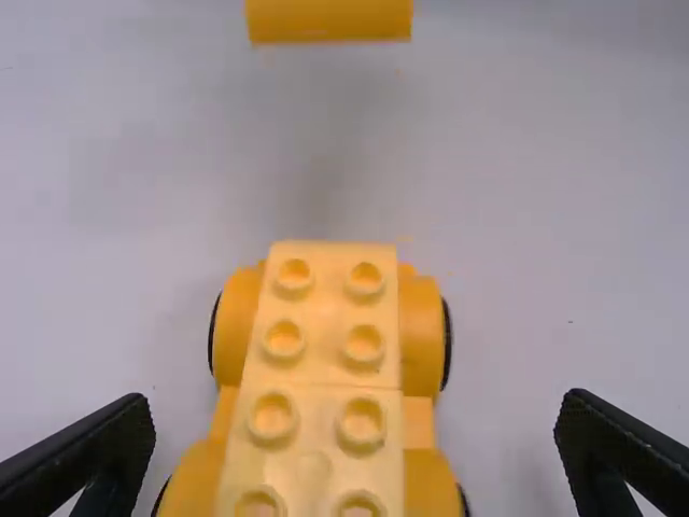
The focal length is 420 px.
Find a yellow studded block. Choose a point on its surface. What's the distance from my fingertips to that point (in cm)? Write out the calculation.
Where the fingertips would meet: at (355, 415), depth: about 9.5 cm
Yellow studded block: at (314, 451), depth: about 7.5 cm
Forward = object depth - fingertip depth = 7.5 - 9.5 = -2.0 cm
Right of the fingertips: about -0.7 cm
Down from the fingertips: about 0.0 cm
Total distance = sqrt(forward^2 + right^2 + down^2) = sqrt((-2.0)^2 + (-0.7)^2 + 0.0^2) = 2.1 cm
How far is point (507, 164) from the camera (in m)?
0.196
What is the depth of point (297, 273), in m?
0.103
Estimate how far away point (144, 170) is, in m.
0.185
